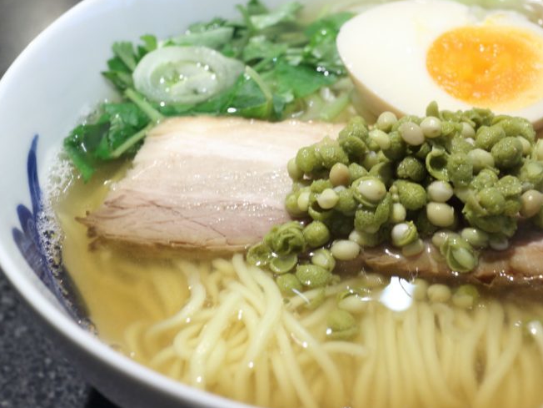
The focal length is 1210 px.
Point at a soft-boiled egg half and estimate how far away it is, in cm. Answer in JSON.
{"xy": [452, 59], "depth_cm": 27.5}
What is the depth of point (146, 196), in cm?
24.4
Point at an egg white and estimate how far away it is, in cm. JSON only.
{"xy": [406, 47], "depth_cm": 27.8}
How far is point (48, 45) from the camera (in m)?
0.243
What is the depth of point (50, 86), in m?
0.244
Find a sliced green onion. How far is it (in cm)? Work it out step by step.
Pixel: (185, 74)
Edge pixels: (132, 78), (241, 71)
Span in the image = √((241 − 132)² + (78 − 71)²) = 109 px
Physical span ≈ 2.5 cm
Depth = focal length × physical span / span in the image = 1210 × 2.5 / 109 = 27.8 cm
